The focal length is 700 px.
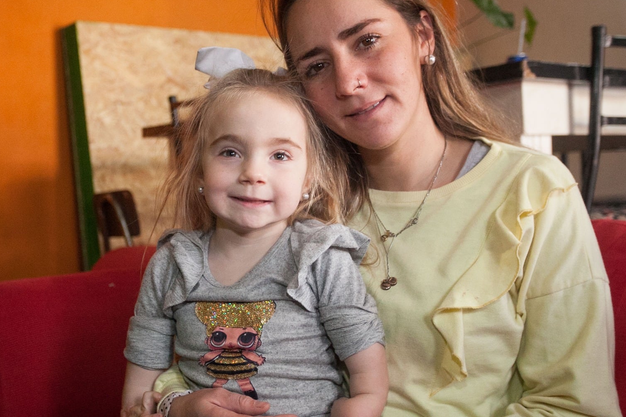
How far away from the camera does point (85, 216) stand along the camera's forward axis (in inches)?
126

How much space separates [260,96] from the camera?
112 cm

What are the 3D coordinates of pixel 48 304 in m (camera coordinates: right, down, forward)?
(-0.54, 0.20, 1.42)

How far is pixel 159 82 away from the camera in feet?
11.1

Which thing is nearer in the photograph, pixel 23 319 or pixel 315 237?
pixel 315 237

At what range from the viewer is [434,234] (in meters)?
1.14

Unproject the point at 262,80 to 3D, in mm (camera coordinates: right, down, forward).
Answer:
(-87, -218, 1192)

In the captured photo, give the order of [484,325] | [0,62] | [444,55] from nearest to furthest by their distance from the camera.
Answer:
1. [484,325]
2. [444,55]
3. [0,62]

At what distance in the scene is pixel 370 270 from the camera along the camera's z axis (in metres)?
1.17

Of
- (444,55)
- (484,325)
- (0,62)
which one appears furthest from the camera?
(0,62)

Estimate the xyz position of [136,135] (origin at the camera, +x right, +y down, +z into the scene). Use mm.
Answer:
(-833, -345, 3285)

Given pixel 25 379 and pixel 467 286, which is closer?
pixel 467 286

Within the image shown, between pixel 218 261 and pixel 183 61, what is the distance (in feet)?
8.18

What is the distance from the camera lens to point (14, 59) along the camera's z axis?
10.00 ft

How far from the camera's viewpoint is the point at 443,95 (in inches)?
51.5

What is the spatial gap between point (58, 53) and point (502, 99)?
201 centimetres

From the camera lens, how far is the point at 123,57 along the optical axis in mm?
3259

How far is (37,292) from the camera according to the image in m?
1.42

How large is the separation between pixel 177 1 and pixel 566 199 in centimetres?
295

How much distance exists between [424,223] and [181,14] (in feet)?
9.12

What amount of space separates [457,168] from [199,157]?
0.45 meters

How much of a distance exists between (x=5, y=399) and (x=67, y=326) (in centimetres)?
19
